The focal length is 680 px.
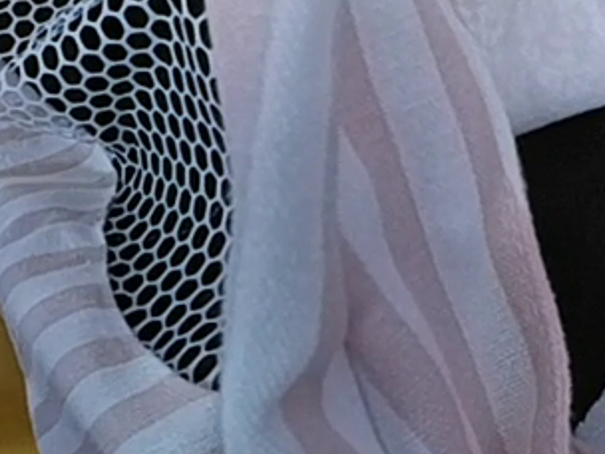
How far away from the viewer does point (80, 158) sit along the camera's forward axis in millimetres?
189

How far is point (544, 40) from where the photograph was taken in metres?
0.109

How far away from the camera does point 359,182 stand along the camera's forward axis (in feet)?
0.295

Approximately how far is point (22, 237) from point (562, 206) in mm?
141

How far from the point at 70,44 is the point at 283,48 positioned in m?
0.103

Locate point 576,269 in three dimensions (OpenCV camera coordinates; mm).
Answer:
(49, 7, 114)

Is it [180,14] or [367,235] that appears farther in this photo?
[180,14]

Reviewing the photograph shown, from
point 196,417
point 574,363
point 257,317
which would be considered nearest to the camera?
point 257,317

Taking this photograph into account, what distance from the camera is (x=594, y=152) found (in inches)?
4.52

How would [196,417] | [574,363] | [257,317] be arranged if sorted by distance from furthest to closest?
[196,417]
[574,363]
[257,317]

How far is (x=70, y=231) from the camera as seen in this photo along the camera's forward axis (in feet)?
0.584

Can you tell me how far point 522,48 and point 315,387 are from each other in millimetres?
67

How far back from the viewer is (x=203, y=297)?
153 millimetres

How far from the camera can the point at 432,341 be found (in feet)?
0.292

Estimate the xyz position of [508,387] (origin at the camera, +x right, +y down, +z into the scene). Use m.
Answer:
(0.029, 0.022, 0.089)

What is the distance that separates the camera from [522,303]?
9.1 centimetres

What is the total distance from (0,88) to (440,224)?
0.139 m

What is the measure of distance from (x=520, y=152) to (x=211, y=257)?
0.071 meters

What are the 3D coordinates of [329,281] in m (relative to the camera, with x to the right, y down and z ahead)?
(0.003, 0.007, 0.084)

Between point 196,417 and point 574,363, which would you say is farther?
point 196,417

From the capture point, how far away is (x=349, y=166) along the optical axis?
89 mm

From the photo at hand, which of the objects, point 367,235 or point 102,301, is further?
point 102,301
